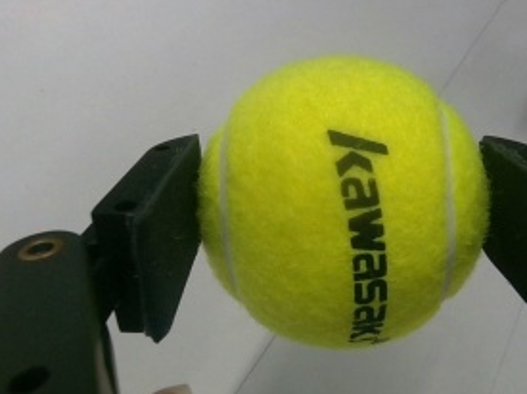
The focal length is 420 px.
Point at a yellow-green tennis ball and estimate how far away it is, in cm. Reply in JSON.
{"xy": [343, 182], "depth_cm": 6.2}
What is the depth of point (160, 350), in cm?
17.2
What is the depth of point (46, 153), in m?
0.213
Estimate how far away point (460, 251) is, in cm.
7.3
